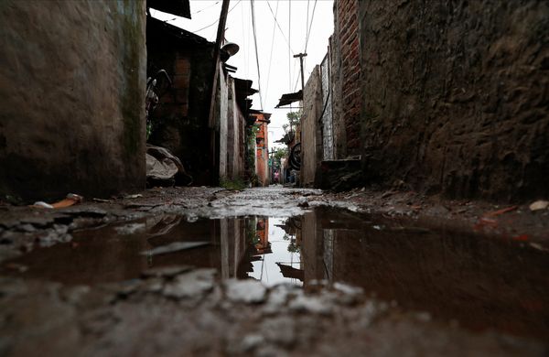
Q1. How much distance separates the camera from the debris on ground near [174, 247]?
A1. 0.531 meters

